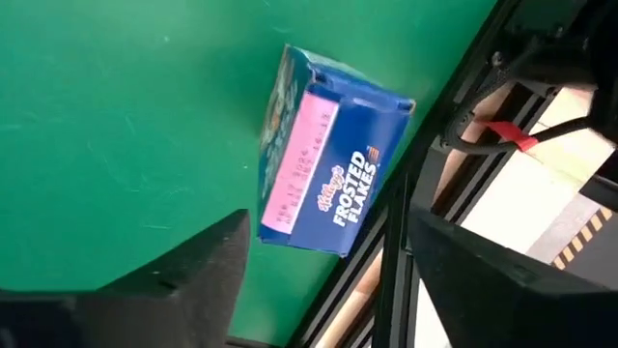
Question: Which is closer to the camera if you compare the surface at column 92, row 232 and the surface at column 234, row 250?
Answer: Going with the surface at column 234, row 250.

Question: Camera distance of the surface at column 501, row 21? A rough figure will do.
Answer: 204 millimetres from the camera.

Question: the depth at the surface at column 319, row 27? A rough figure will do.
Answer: It's 209 millimetres away.

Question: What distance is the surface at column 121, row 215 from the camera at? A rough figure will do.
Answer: The surface at column 121, row 215 sits about 262 millimetres away.

